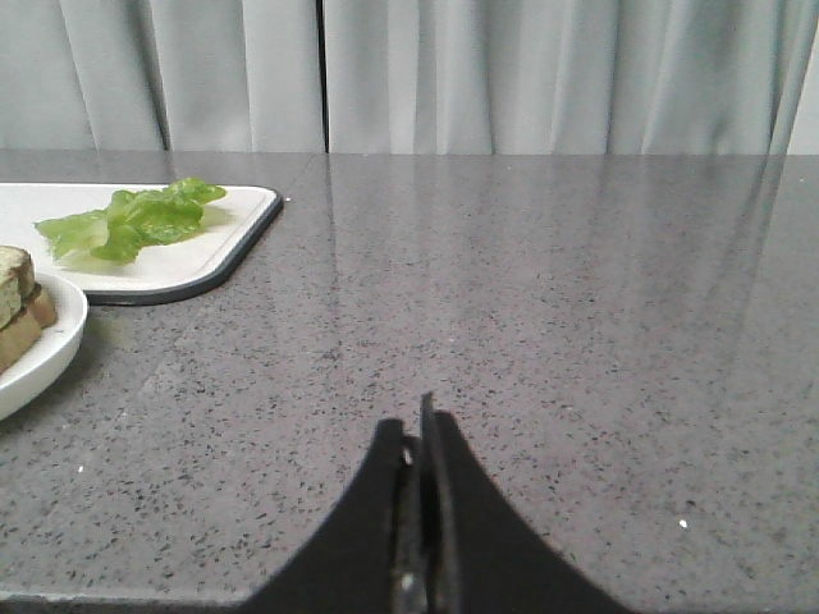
Is the left half of the image free of the lettuce?
(a) yes
(b) no
(b) no

Which side edge of the image, left or right, would the lettuce reach first if pushed sideways along the shortest route out?
(a) right
(b) left
(b) left

